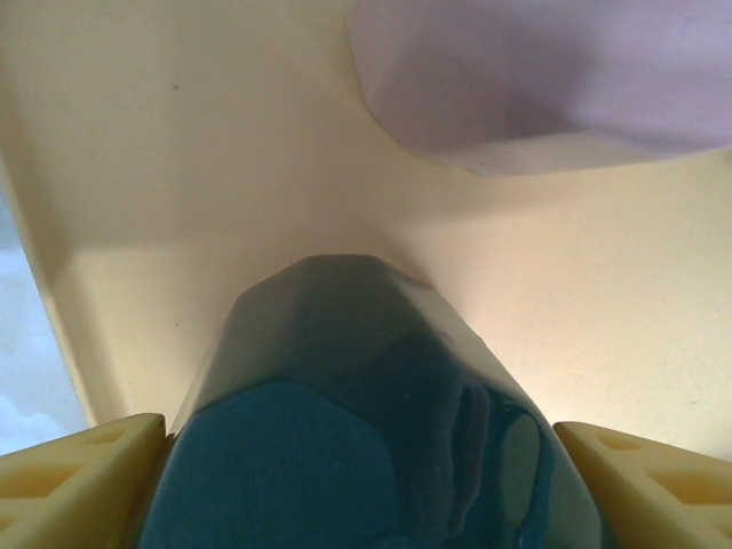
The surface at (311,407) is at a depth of 2.6 inches.
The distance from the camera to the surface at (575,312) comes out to 6.0 inches.
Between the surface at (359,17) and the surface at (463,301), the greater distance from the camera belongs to the surface at (463,301).
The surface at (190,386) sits 5.7 inches from the camera.
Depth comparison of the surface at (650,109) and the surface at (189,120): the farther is the surface at (189,120).
